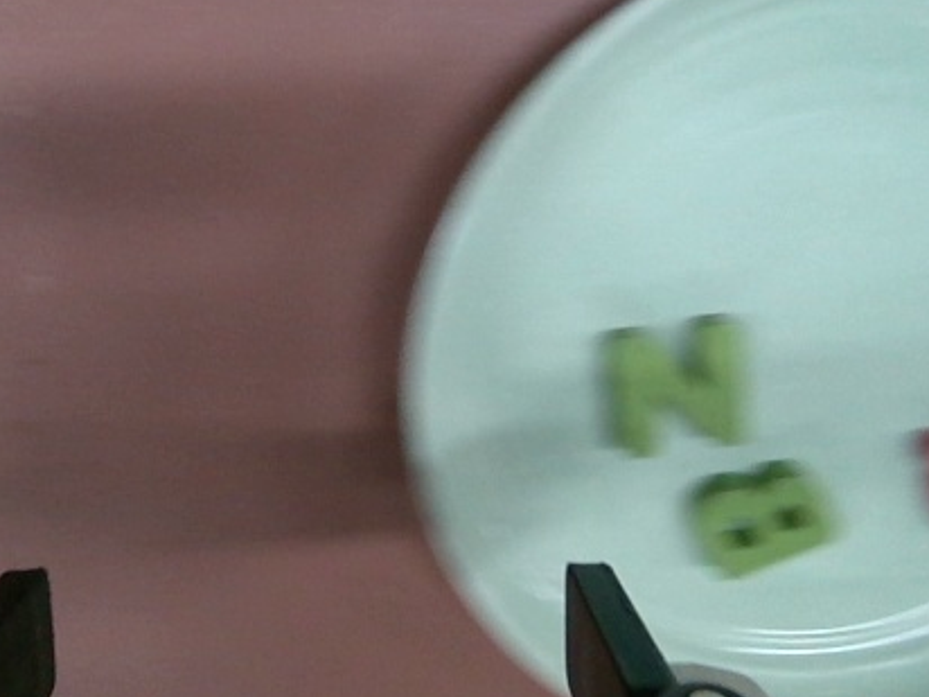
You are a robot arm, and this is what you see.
Prompt: I need to center on the pale green plate at (815, 140). Shift left or right?
A: left B: right
Response: B

Prompt: The pale green plate at (815, 140): still ahead of the fingertips after they advance 2.6 centimetres in the direction they face?
A: No B: Yes
Response: B

